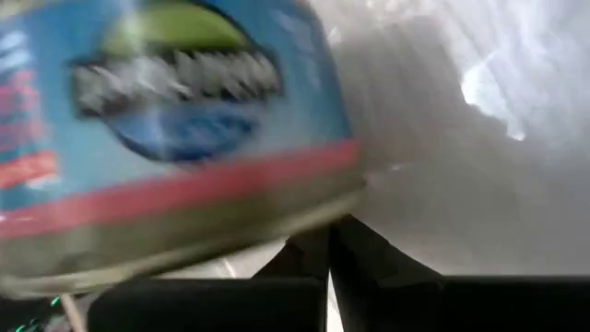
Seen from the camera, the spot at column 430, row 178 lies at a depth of 3.3 in.
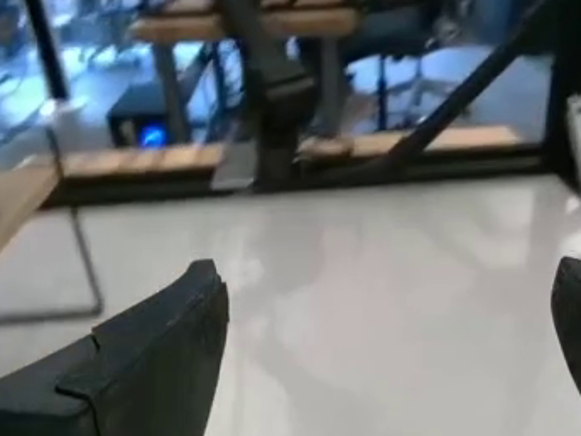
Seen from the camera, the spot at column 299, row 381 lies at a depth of 16.8 in.
